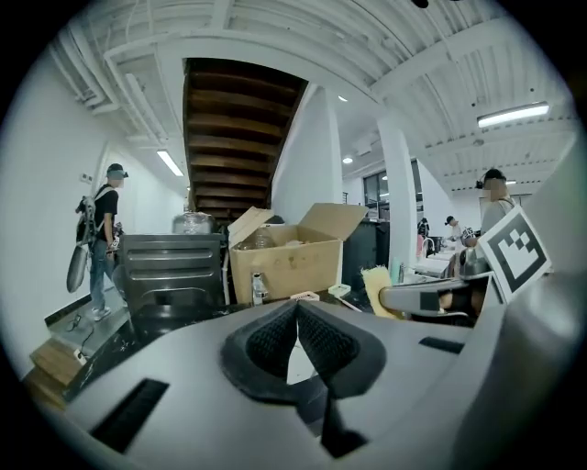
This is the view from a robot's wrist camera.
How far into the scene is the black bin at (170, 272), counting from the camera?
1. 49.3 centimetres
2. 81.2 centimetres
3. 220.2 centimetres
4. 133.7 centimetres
1.
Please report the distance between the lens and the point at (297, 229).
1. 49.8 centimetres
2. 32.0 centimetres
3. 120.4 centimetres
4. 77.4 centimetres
3.
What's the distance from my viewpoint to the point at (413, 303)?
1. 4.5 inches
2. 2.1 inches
1.
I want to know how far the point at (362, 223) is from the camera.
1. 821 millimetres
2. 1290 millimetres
2.
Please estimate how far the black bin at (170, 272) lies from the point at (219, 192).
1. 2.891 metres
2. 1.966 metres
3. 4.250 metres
2.
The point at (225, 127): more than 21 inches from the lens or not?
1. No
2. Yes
2.
